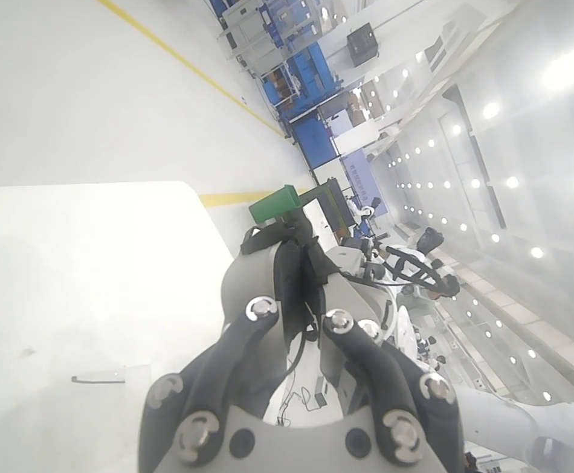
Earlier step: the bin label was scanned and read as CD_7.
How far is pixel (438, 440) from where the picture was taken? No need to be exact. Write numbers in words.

Six centimetres.

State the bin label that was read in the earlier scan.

CD_7

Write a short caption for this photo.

Robot gripper beside a white table

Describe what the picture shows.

A grey and black robot gripper is seen from its wrist camera beside a white tabletop, in a large, brightly lit indoor workspace with yellow floor lines, a green box and other equipment in the background.

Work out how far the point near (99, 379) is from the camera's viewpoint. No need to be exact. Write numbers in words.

Thirty-four centimetres.

